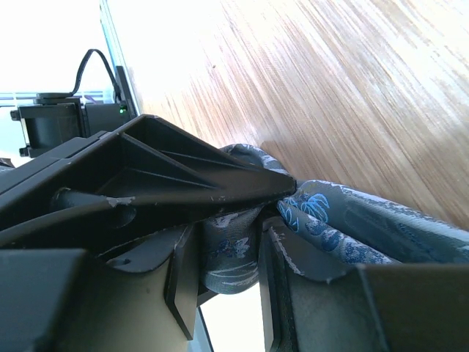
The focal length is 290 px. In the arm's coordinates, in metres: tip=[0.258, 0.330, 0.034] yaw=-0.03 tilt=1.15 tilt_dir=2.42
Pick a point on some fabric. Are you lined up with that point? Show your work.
Fabric: pixel (354, 225)
Spot straight below the gripper: (269, 202)
Error right in the image ≈ 0.064 m
Error up in the image ≈ 0.013 m (measured in the arm's xy plane; from this camera angle, the point appears below the landing spot)
Image right, in the arm's axes = (cos(yaw), sin(yaw)) = (cos(-0.03), sin(-0.03)) = (1.000, -0.030)
Image up, in the arm's axes = (-sin(yaw), cos(yaw)) = (0.030, 1.000)
Move = error right * image right + error up * image up = 0.064 * (1.000, -0.030) + 0.013 * (0.030, 1.000) = (0.064, 0.011) m
New position = tip + move = (0.258, 0.330) + (0.064, 0.011) = (0.322, 0.341) m
Length of the move = sqrt(0.064^2 + 0.011^2) = 0.065 m
Lined up (within 0.02 m)? 0.065 >= 0.02, so no
